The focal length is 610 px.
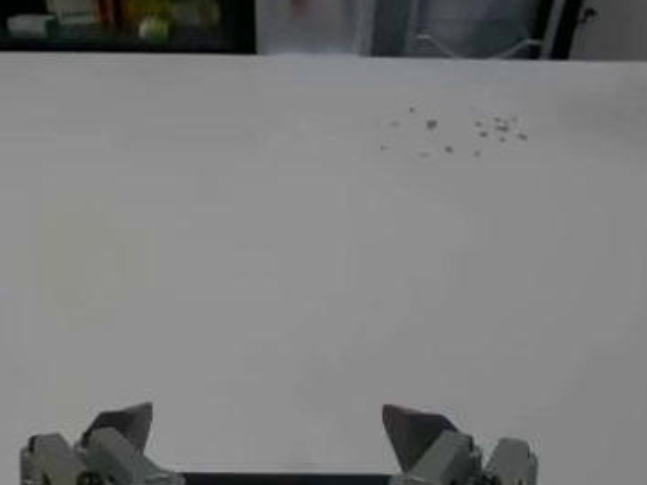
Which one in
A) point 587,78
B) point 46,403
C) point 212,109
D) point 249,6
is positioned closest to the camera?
point 46,403

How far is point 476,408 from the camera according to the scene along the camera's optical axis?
27.6 cm

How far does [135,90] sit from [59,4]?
1476mm

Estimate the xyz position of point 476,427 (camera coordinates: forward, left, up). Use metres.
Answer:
(0.268, -0.065, -0.080)

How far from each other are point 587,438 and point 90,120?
1.422 ft

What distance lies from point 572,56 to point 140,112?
1675mm

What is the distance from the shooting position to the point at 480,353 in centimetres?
30.4

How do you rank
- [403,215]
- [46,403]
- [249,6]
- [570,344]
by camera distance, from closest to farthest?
[46,403]
[570,344]
[403,215]
[249,6]

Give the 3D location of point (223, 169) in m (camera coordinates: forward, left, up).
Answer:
(0.440, 0.074, 0.052)

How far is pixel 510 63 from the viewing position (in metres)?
0.620

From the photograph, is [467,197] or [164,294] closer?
[164,294]

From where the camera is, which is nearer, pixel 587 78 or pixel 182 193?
pixel 182 193

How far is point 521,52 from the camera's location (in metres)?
1.849

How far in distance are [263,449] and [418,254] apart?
162 mm

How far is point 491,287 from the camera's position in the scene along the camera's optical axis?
34.5cm

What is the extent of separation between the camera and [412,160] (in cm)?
46.0

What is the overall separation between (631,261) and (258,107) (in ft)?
1.014

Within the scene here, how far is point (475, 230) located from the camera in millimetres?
389

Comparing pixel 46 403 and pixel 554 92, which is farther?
pixel 554 92

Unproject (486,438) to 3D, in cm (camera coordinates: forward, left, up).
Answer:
(26.3, -6.8, -8.3)

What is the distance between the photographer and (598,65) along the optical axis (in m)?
0.618

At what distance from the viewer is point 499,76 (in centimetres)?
59.5

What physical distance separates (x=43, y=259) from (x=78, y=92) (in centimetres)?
26.3
